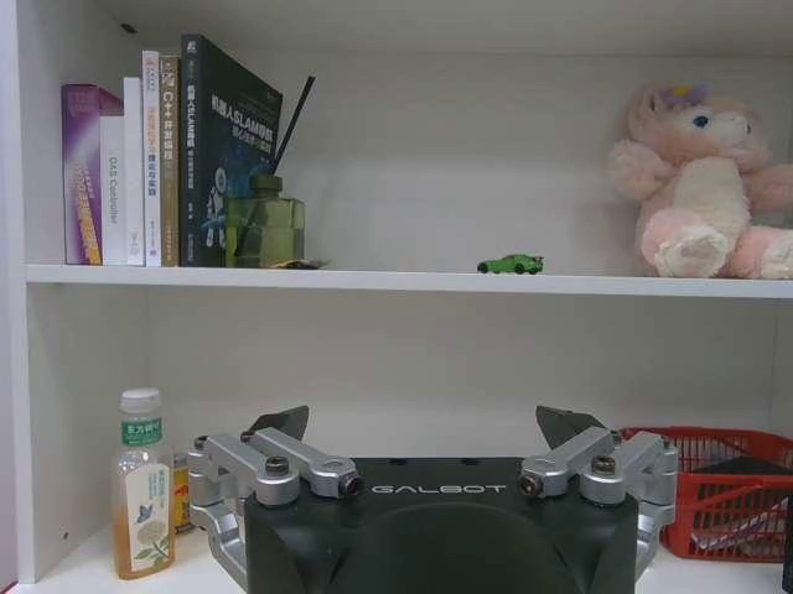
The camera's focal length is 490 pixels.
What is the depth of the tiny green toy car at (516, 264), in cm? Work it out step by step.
Physical span: about 7.7 cm
Opposite edges: (480, 264), (543, 264)
Apparent span = 543 - 480 = 63 px
Depth = focal length * physical span / apparent span = 490 * 7.7 / 63 = 59.9 cm
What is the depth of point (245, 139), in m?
0.648
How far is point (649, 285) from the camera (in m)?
0.497
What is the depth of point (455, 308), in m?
0.744
